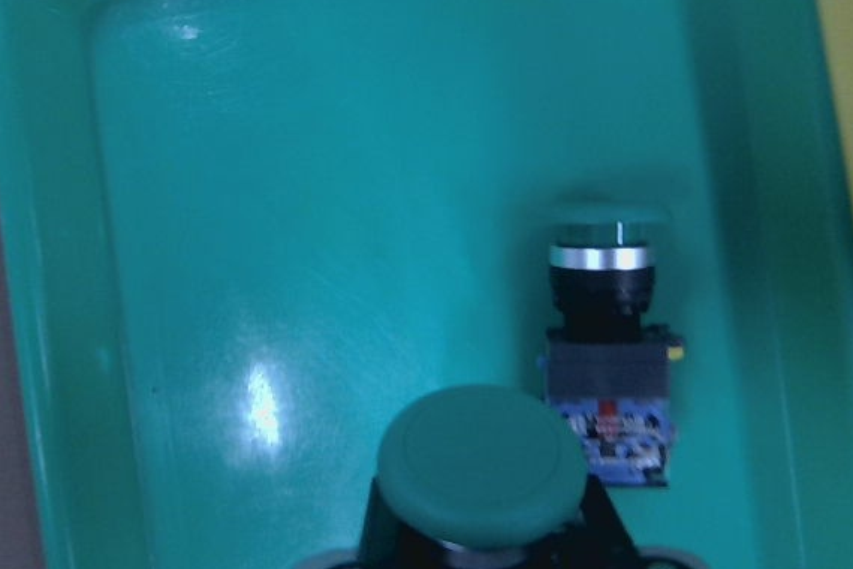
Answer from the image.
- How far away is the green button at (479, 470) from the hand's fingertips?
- 34 millimeters
